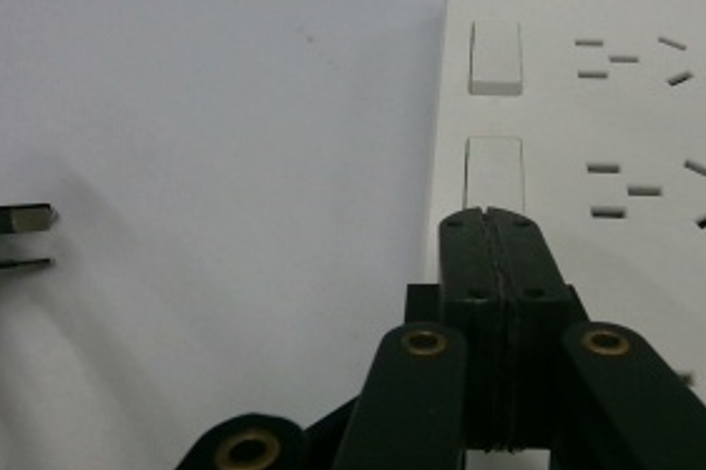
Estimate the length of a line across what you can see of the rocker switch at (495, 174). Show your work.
Actual span: about 1.4 cm
Endpoints: (466, 174), (523, 174)
Apparent span = 523 - 466 = 57 px
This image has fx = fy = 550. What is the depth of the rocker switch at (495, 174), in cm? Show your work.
Depth = focal length * actual span / apparent span = 550 * 1.4 / 57 = 13.5 cm
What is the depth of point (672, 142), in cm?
13.5
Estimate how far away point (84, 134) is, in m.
0.177
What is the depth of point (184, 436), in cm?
12.7
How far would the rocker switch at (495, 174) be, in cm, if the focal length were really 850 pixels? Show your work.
Depth = focal length * actual span / apparent span = 850 * 1.4 / 57 = 20.9 cm
